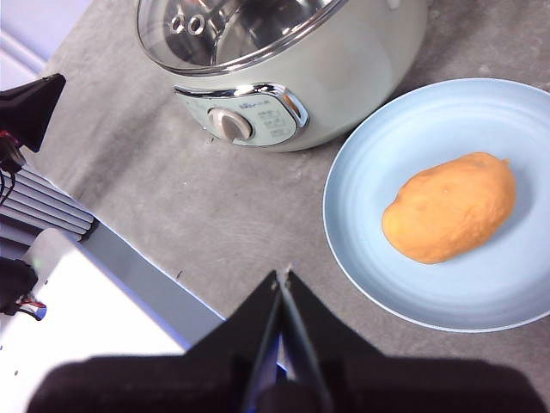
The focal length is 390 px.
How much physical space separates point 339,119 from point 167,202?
227mm

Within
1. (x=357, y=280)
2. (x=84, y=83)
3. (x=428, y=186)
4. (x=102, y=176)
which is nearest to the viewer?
(x=428, y=186)

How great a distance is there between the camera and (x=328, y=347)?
0.271 feet

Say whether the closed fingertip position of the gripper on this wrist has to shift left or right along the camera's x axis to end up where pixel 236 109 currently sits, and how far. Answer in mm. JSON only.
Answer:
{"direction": "left", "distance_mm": 36}

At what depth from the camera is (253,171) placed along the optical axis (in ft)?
1.342

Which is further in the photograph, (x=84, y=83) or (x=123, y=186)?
(x=84, y=83)

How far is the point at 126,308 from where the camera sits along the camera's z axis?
1.354ft

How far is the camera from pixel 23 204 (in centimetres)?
143.0

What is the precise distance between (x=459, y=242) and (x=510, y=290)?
0.170 ft

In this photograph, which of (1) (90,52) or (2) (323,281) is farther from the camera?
(1) (90,52)

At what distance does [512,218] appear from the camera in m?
0.283

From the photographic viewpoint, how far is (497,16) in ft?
1.170

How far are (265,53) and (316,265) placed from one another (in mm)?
177

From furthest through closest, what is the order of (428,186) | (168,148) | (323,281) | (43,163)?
1. (43,163)
2. (168,148)
3. (323,281)
4. (428,186)

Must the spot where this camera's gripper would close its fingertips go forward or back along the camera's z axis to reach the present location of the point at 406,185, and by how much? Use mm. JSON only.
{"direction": "forward", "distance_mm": 140}

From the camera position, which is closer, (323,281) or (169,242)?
(323,281)

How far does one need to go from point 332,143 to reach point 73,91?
48.7 centimetres

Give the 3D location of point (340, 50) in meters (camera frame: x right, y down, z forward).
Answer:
(0.042, -0.112, 0.280)

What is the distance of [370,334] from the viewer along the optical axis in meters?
0.298

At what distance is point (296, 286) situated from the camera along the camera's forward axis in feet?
0.382

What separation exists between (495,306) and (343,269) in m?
0.106

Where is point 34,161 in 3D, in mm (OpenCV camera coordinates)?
(-387, -69, 609)

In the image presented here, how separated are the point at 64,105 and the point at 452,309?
0.645 metres

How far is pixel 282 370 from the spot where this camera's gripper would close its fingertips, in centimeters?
9.1

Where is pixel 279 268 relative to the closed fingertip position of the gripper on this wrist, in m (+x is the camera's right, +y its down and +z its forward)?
(-0.002, 0.032, 0.219)

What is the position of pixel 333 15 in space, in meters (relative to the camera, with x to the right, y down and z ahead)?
(0.035, -0.127, 0.261)

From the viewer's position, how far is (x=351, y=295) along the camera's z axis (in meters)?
0.315
